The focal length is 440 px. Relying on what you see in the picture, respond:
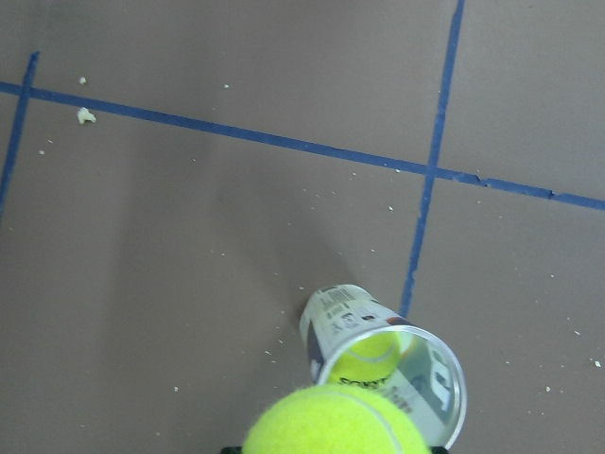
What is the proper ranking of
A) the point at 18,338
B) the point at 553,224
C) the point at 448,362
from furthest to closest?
the point at 553,224, the point at 18,338, the point at 448,362

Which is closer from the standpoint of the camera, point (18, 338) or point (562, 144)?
point (18, 338)

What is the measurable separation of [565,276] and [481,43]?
0.251 meters

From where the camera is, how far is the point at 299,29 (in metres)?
0.431

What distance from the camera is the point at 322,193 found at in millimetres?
431

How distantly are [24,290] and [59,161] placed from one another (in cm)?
12.7

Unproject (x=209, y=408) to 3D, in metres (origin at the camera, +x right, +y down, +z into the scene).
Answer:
(-0.091, 0.173, 0.426)

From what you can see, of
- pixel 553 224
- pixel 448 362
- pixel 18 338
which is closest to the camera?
pixel 448 362

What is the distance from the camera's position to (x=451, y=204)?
0.439 metres

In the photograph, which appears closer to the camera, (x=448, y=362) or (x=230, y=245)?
(x=448, y=362)

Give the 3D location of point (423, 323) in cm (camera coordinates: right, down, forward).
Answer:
(11.9, 9.3, 43.7)

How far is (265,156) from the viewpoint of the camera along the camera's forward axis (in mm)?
429

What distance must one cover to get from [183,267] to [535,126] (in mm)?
377

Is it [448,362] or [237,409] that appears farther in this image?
[237,409]

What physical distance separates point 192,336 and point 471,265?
0.283m

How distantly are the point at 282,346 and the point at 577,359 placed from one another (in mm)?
300

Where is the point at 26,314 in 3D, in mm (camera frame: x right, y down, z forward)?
(-262, 81, 416)

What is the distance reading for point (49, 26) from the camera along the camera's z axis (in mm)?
418

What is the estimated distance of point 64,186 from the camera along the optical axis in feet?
1.373

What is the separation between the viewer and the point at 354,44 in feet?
1.423

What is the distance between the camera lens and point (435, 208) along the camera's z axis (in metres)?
0.438

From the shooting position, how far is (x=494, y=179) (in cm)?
44.1

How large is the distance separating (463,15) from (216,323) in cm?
39.2
